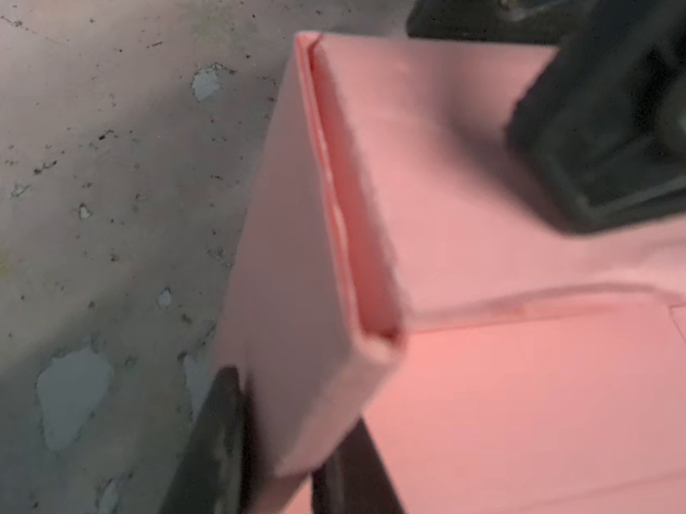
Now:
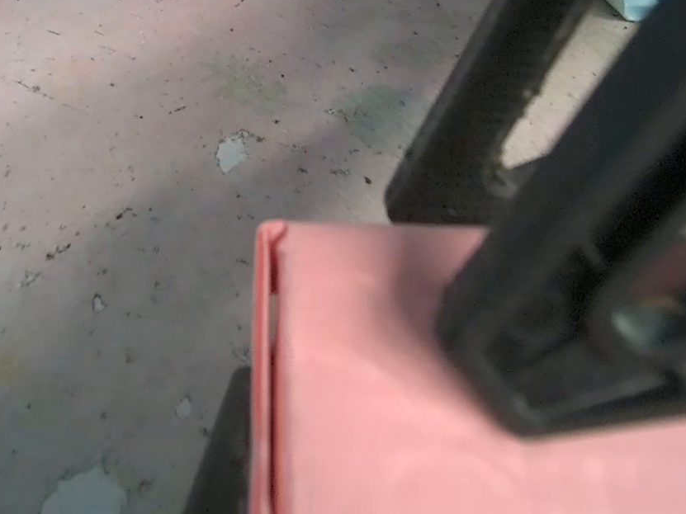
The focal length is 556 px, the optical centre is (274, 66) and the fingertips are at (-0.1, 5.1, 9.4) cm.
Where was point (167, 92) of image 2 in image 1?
[144, 29]
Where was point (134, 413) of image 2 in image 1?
[119, 303]
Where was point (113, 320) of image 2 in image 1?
[98, 226]
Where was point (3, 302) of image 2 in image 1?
out of view
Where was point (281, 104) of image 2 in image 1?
[252, 41]
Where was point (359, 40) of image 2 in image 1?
out of view
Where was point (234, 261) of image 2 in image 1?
[208, 176]
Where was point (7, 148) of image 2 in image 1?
out of view
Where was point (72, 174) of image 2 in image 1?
[56, 100]
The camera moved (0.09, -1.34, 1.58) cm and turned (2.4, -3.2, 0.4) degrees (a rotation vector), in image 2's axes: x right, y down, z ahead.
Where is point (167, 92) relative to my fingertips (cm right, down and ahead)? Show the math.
Same point in image 1: (144, 29)
Lens distortion: small, but non-square pixels can throw off triangulation
Depth by eye ≈ 20.9 cm
Right of the camera = (x - centre x) * depth / focal length = (167 - 274) * 20.9 / 556 = -4.0 cm
Down from the camera = (y - centre y) * depth / focal length = (92 - 66) * 20.9 / 556 = 1.0 cm
From the fingertips = (right, down, depth) - fingertips = (-4.0, 1.0, 20.9) - (-0.1, 5.1, 9.4) = (-3.9, -4.1, 11.5) cm
Between the fingers? no
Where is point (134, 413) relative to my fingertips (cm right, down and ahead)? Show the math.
Same point in image 1: (119, 303)
Lens distortion: small
Corrected for the turn = (119, 303) rotated by (-2.4, 3.2, -0.4) degrees = (151, 328)
Parallax in y = 328 - 413 = -85 px
Pixels from centre = 328 - 66 = 262 px
Depth = (focal length * move down - pixels from centre * move ahead) / parallax = (556 * (-1.34) - 262 * 1.58) / (-85) = (-745.04 - 413.96) / (-85) = -1159 / (-85) = 13.6 cm
Right of the camera ≈ -3.4 cm
Down from the camera ≈ 7.9 cm
From the fingertips = (right, down, depth) - fingertips = (-3.4, 7.9, 13.6) - (-0.1, 5.1, 9.4) = (-3.3, 2.8, 4.2) cm
Between the fingers? no
